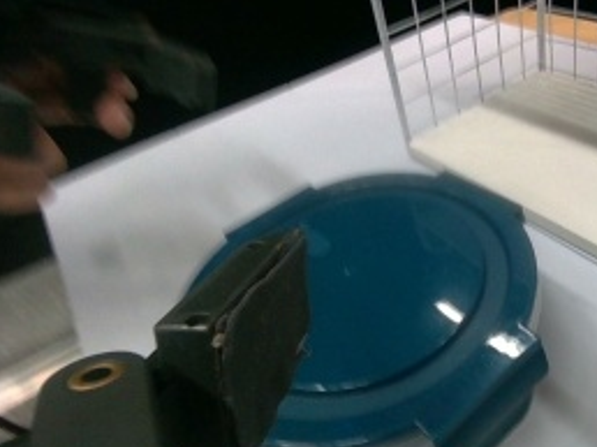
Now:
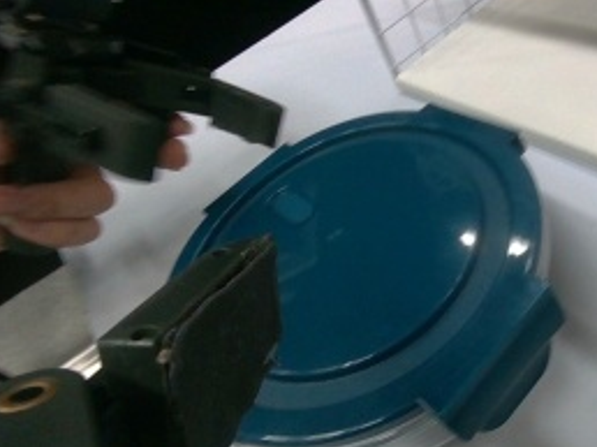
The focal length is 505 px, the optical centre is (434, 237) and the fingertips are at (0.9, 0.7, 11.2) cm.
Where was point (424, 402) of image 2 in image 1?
[420, 425]
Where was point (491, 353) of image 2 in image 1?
[484, 389]
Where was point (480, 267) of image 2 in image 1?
[479, 315]
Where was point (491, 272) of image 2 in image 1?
[489, 320]
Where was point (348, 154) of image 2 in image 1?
[368, 203]
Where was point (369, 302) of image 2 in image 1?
[375, 334]
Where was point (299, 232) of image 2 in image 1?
[318, 265]
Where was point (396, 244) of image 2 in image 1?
[405, 286]
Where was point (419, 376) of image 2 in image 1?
[418, 402]
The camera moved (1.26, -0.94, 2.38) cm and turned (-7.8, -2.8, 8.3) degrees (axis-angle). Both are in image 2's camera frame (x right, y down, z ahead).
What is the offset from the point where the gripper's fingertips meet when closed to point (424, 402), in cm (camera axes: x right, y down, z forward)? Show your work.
In image 1: (420, 425)
Lens distortion: small
Without the rotation = (420, 425) rotated by (7.8, 2.8, -8.3) degrees = (466, 349)
Shift in y = 349 - 402 = -53 px
Pixels from centre = 349 - 237 = 112 px
Depth = (focal length * move down - pixels from centre * move ahead) / shift = (505 * (-0.94) - 112 * 2.38) / (-53) = (-474.7 - 266.56) / (-53) = -741.26 / (-53) = 14.0 cm
Right of the camera = (x - centre x) * depth / focal length = (424 - 434) * 14.0 / 505 = -0.3 cm
Down from the camera = (y - centre y) * depth / focal length = (402 - 237) * 14.0 / 505 = 4.6 cm
Offset = (right, down, depth) - fingertips = (-0.3, 4.6, 14.0) - (0.9, 0.7, 11.2) = (-1.2, 3.9, 2.8) cm
Between the fingers? no
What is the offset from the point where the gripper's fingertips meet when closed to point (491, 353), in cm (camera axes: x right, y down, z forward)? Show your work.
In image 1: (484, 389)
Lens distortion: small
Without the rotation = (484, 389) rotated by (7.8, 2.8, -8.3) degrees = (523, 307)
Shift in y = 307 - 353 = -46 px
Pixels from centre = 307 - 237 = 70 px
Depth = (focal length * move down - pixels from centre * move ahead) / shift = (505 * (-0.94) - 70 * 2.38) / (-46) = (-474.7 - 166.6) / (-46) = -641.3 / (-46) = 13.9 cm
Right of the camera = (x - centre x) * depth / focal length = (491 - 434) * 13.9 / 505 = 1.6 cm
Down from the camera = (y - centre y) * depth / focal length = (353 - 237) * 13.9 / 505 = 3.2 cm
Offset = (right, down, depth) - fingertips = (1.6, 3.2, 13.9) - (0.9, 0.7, 11.2) = (0.7, 2.5, 2.7) cm
Between the fingers? no
